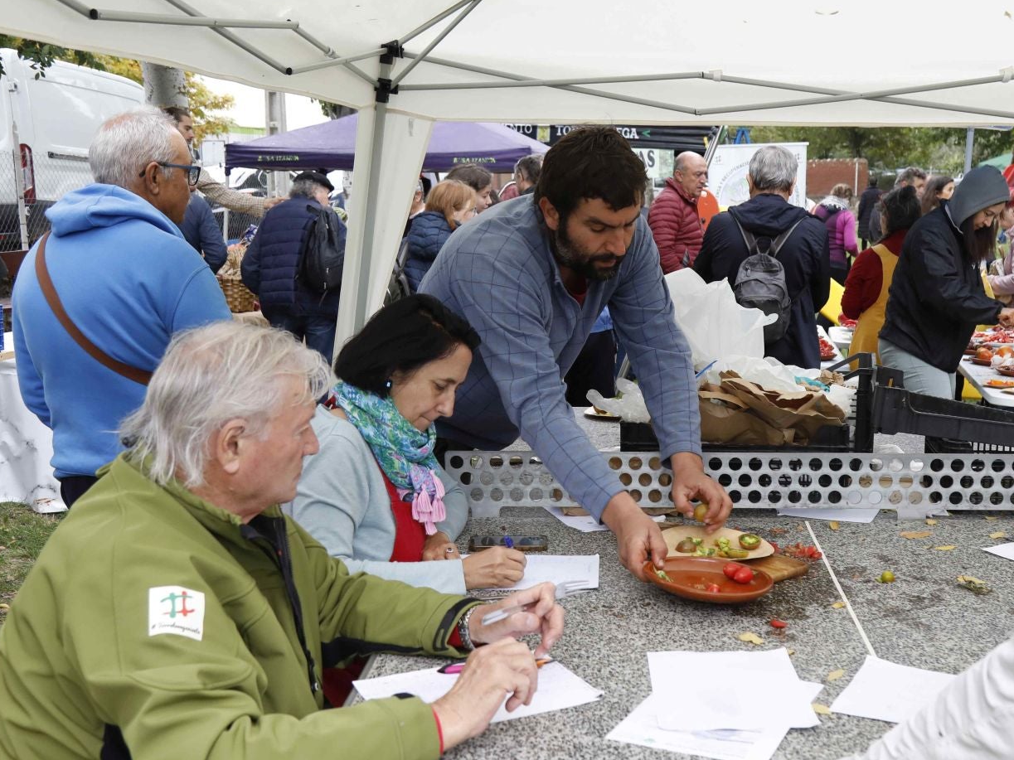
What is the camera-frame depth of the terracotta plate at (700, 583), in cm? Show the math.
Opposite edges: (642, 572), (771, 588)
Actual size across the view: about 26.9 cm
Apparent size = sqrt((771 - 642)^2 + (588 - 572)^2) = 130 px
Focal length: about 1120 px
Distance = focal length * actual size / apparent size = 1120 * 26.9 / 130 = 231.8 cm
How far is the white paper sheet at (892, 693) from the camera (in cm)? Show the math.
Opposite edges: (830, 708), (953, 677)
Actual size across the view: about 21.3 cm
Apparent size = sqrt((953 - 830)^2 + (708 - 677)^2) = 127 px
Distance = focal length * actual size / apparent size = 1120 * 21.3 / 127 = 187.8 cm
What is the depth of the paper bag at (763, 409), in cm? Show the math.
Opposite edges: (699, 408), (844, 412)
Actual size across the view: about 39.6 cm
Apparent size = sqrt((844 - 699)^2 + (412 - 408)^2) = 145 px
Distance = focal length * actual size / apparent size = 1120 * 39.6 / 145 = 305.9 cm
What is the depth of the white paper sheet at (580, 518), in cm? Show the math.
Opposite edges: (548, 507), (605, 530)
Actual size across the view: about 15.8 cm
Apparent size = sqrt((605 - 548)^2 + (530 - 507)^2) = 61 px
Distance = focal length * actual size / apparent size = 1120 * 15.8 / 61 = 290.1 cm
